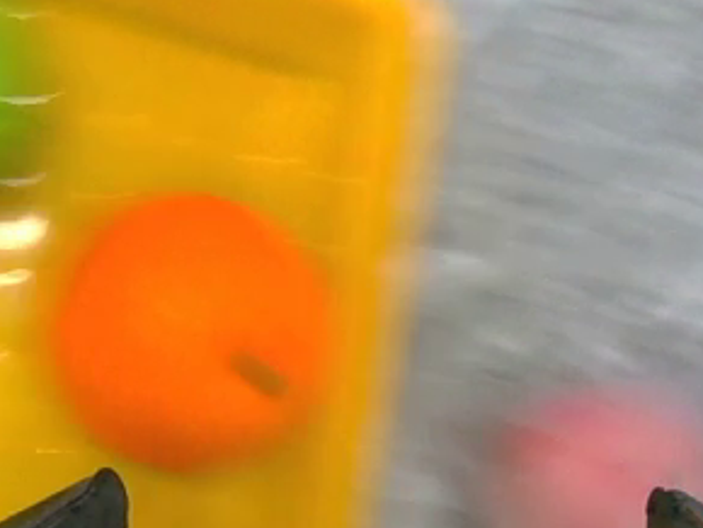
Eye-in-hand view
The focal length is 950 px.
Looking through the camera, the spot at 430,163 is about 34.4cm away.
Measured in 3D, the distance from the spot at 631,66 to the spot at 471,132 is 7.9cm.
The range from the camera to the spot at 379,192 is 27.8cm.
